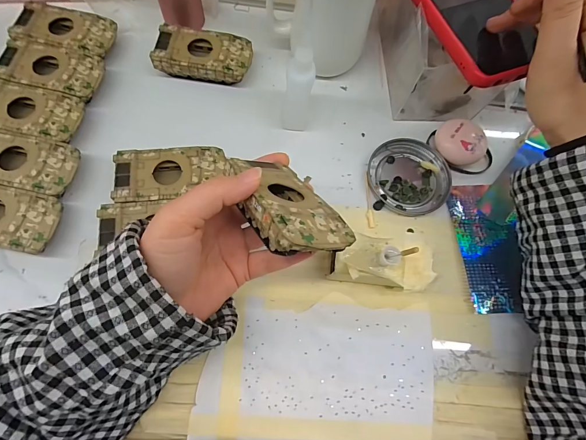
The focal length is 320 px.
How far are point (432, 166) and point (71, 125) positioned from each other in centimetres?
34.8

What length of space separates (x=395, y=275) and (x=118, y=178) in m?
0.245

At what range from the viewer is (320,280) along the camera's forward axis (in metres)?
0.283

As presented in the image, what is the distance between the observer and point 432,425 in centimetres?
25.2

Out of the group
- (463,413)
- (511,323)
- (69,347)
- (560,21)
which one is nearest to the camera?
(69,347)

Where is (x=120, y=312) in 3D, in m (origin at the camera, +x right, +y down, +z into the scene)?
(-0.088, 0.047, 0.161)

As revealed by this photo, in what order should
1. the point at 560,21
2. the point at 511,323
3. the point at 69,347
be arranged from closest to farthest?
the point at 69,347, the point at 560,21, the point at 511,323

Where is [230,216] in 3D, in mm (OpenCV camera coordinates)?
(-45, -2, 231)

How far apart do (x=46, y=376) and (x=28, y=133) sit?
0.761 feet

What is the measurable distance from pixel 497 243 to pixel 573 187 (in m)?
0.090

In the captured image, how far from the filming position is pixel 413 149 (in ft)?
1.103

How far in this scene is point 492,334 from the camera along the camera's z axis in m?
0.281

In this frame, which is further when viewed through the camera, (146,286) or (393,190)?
(393,190)

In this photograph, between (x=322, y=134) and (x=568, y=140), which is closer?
(x=568, y=140)

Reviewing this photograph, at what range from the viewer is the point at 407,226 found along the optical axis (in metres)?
0.308

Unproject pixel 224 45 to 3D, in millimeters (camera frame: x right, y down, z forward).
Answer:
(-71, -178, 334)

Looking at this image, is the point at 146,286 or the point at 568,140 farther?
the point at 568,140

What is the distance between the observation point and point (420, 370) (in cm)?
26.5

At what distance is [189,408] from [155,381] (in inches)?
1.71

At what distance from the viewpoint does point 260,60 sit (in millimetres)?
363

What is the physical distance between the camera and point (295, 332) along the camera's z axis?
0.876 ft

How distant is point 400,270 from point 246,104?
0.738 ft

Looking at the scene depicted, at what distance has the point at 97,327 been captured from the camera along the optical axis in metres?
0.156
